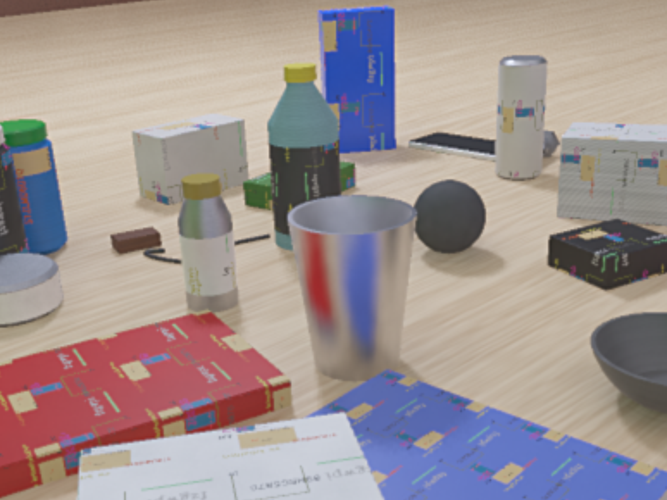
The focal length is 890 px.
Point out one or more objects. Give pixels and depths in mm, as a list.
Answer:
- box (359, 76): 1154 mm
- book (104, 399): 543 mm

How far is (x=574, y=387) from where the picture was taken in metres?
0.57

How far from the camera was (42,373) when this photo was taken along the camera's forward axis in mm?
580

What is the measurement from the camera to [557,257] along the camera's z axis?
0.76 m

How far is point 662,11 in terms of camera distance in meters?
2.57

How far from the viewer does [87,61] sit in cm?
215.9

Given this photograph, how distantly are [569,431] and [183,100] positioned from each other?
1.21m

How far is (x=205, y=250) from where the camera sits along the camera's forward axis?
2.268ft

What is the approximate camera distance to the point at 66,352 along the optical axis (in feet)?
1.99

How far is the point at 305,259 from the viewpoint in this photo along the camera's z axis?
0.57 m

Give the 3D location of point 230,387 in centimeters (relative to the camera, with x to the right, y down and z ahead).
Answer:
(-6.5, 8.6, 55.2)

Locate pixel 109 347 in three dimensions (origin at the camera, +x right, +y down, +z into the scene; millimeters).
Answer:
(-157, 68, 613)
